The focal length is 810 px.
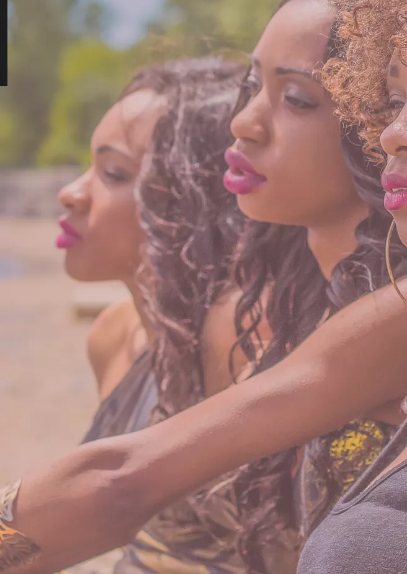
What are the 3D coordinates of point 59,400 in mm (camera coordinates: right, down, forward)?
(-401, 315, 2270)

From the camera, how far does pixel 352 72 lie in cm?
206

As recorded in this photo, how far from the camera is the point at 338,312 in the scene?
213cm

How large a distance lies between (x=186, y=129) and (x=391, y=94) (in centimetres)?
54

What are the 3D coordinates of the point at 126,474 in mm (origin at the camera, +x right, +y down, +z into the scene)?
(-205, 501, 2176)

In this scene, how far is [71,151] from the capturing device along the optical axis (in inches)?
87.3

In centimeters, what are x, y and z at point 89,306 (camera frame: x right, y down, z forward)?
(-32, 5, 227)

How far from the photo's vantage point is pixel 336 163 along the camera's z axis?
2.10m

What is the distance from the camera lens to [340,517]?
7.02 feet

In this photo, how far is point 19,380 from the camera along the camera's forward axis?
2.26 meters

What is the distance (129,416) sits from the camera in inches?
87.7

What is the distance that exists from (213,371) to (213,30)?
0.91m

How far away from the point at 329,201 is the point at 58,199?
738 millimetres

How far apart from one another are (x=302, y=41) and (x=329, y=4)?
12 cm

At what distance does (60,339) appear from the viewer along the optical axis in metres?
2.27

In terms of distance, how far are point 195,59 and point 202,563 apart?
53.7 inches

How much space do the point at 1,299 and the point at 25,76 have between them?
611 millimetres

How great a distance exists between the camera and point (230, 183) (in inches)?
84.9
